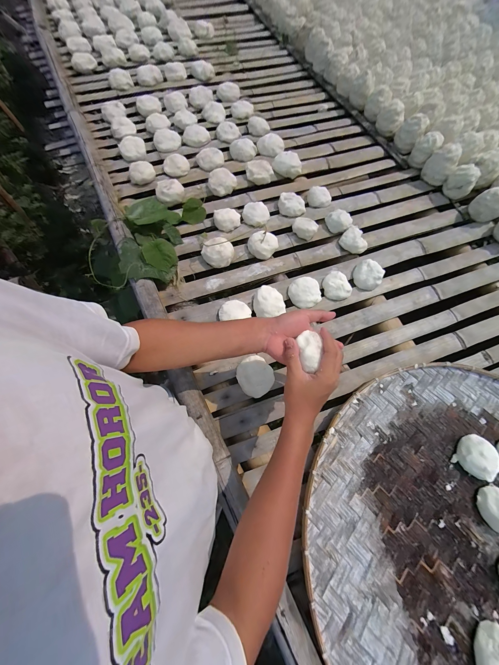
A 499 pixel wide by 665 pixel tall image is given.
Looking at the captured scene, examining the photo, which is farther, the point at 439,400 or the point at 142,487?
the point at 439,400

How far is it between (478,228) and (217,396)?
94.6cm

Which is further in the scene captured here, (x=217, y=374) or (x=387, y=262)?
(x=387, y=262)

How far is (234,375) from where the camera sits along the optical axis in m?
0.57

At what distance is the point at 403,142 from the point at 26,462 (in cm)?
123.0

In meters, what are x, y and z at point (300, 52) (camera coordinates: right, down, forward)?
(0.224, -1.221, 1.041)

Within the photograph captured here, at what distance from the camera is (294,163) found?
0.77 m

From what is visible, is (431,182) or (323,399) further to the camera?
(431,182)

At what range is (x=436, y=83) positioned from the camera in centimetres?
89.1

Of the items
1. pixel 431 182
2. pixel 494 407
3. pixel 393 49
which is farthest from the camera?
pixel 393 49

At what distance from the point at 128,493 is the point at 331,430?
41.3 centimetres

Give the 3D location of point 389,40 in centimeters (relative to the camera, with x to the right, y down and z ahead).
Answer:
(57.3, -119.9, 98.1)

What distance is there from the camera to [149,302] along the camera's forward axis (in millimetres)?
557

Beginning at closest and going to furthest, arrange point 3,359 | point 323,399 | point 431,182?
point 3,359 → point 323,399 → point 431,182

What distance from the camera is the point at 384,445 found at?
0.52m

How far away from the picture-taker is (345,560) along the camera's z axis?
17.37 inches

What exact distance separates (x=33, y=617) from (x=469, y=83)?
63.37 inches

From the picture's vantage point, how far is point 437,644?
41.9cm

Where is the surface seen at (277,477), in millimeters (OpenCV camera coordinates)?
(39, 207, 341)

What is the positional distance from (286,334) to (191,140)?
2.626 feet

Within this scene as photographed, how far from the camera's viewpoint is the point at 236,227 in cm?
70.9

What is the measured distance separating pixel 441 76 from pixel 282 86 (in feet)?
1.98

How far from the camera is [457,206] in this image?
0.80 metres
